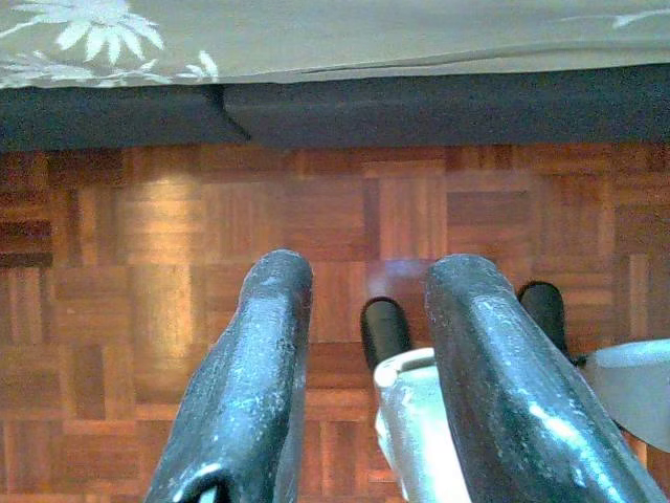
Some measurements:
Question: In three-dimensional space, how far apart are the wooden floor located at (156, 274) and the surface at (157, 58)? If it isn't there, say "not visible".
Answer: I'd say 42.0 centimeters.

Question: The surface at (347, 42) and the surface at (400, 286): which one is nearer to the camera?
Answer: The surface at (347, 42) is nearer the lens.

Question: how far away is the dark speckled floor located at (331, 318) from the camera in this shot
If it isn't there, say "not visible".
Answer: not visible

